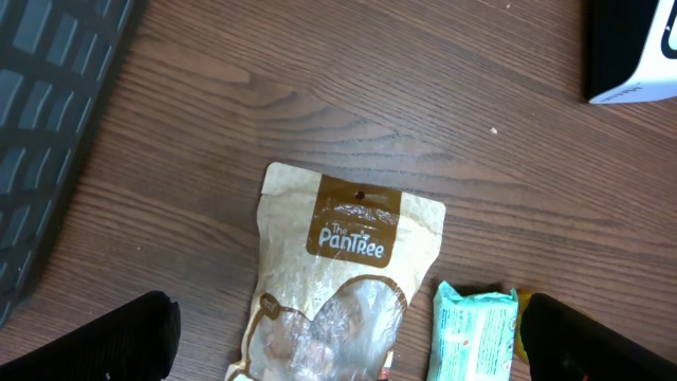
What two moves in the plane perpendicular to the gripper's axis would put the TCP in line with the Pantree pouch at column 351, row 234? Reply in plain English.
The alignment correction needed for the Pantree pouch at column 351, row 234 in the gripper's frame is 0.4 inches to the right and 3.0 inches down.
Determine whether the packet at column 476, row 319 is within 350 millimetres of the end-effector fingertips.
Yep
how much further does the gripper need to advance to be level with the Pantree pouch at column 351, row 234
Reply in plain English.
Only counting the approach direction, the Pantree pouch at column 351, row 234 is forward of the fingertip plane by 6.2 inches.
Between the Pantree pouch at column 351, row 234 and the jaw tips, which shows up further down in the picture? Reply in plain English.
The jaw tips are further down in the picture.
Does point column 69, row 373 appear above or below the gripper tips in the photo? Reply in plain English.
In the photo, point column 69, row 373 is below the gripper tips.
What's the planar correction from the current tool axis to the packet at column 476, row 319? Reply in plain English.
To center the packet at column 476, row 319 on the tool axis, the gripper moves 4.6 inches to the right and 6.0 inches down.
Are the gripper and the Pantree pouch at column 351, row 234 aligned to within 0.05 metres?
Nope
